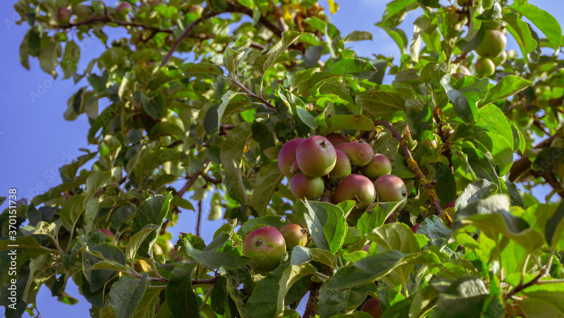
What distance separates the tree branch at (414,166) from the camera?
60.3 cm.
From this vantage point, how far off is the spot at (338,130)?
64.5 cm.
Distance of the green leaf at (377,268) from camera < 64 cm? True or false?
True.
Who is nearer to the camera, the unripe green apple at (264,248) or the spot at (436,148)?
The unripe green apple at (264,248).
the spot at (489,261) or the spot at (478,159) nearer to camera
The spot at (489,261).
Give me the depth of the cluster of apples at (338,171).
57.2 cm.
